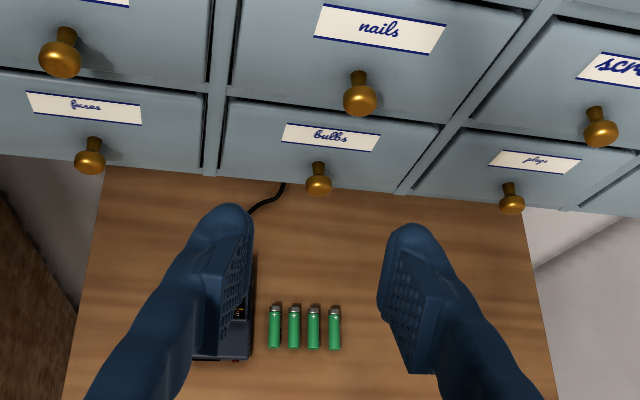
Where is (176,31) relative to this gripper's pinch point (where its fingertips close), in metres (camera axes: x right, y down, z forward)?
(-0.068, -0.100, 0.080)

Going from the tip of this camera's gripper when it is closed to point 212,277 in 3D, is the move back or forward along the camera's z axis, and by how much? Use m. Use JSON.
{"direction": "back", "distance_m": 0.041}

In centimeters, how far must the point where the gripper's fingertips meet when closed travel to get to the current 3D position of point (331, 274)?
52.9

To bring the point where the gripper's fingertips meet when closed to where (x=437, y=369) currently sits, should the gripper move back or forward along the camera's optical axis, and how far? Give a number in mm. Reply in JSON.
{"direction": "back", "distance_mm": 35}

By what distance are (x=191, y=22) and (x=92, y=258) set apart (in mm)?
466

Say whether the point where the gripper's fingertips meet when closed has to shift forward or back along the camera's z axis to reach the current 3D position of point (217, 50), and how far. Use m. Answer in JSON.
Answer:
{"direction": "forward", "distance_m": 0.095}

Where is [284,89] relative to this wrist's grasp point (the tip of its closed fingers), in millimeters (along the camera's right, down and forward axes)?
(-19, -81, 120)

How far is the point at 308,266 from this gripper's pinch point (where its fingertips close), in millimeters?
525

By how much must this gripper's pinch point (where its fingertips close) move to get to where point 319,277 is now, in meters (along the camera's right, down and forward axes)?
(0.000, 0.080, 0.518)

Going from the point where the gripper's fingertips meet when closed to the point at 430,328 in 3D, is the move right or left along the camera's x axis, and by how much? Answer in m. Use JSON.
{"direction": "right", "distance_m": 0.030}

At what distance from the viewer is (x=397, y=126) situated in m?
0.330

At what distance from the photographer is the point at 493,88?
0.304m

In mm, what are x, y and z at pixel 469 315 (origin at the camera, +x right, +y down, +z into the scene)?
(38, 29, 137)

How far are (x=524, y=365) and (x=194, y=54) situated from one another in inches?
24.38

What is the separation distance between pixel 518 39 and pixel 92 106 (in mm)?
234

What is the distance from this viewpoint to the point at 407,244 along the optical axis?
16.2 cm

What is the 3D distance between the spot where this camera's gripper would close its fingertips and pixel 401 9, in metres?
0.133

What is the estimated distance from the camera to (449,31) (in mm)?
258

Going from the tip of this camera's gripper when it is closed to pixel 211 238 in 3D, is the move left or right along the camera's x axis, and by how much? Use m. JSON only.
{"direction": "left", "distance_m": 0.030}

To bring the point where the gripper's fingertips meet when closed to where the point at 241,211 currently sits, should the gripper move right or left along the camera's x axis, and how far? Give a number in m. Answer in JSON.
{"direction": "left", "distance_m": 0.023}
